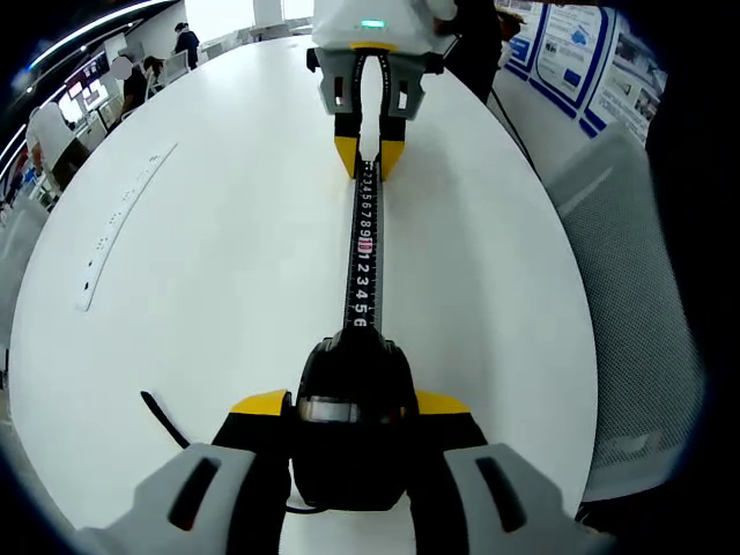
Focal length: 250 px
What's the as-the-crow-flies distance from the numbered blade at pixel (363, 249) to the black tape measure at pixel (349, 444) in cm?
13.8

Which one is closer up, the black tape measure at pixel (349, 444) or the numbered blade at pixel (363, 249)?
black tape measure

Find the distance between the point at (535, 228) and the camera. Measure in cm.
22.3

Judging from the image, how far is the point at (535, 228) from the point at (263, 413) in cm?
30.2

Find the distance between the point at (526, 387) and the camera. Measure in cm.
14.9

Of the point at (302, 80) and the point at (352, 243), which sits deeper in the scene?
point at (302, 80)

Report the depth value at the point at (289, 327). Measure in cm.
16.1

How far into the scene is the point at (263, 413), counting from the camera in cm?
8.1

